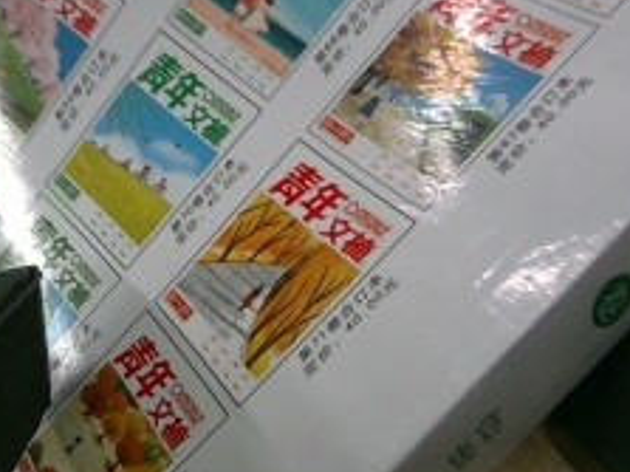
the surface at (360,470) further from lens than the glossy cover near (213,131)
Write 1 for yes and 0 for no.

0

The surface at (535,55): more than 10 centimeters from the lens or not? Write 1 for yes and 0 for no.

0

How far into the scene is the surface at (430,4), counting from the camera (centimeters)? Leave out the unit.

8.8

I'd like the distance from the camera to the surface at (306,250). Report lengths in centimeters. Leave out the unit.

8.6

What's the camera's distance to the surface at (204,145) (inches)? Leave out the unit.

3.8

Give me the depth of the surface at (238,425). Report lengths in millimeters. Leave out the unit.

80

